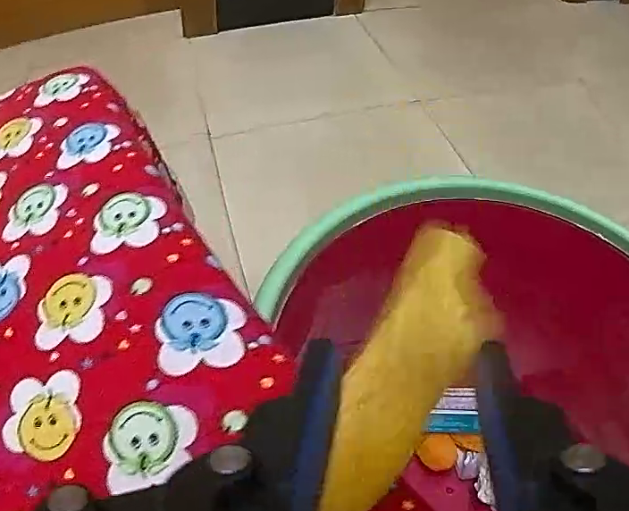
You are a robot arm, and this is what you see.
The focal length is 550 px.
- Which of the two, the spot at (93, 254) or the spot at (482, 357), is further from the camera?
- the spot at (93, 254)
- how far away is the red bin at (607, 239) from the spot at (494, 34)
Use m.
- 1.423 m
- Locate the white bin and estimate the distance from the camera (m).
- white bin not visible
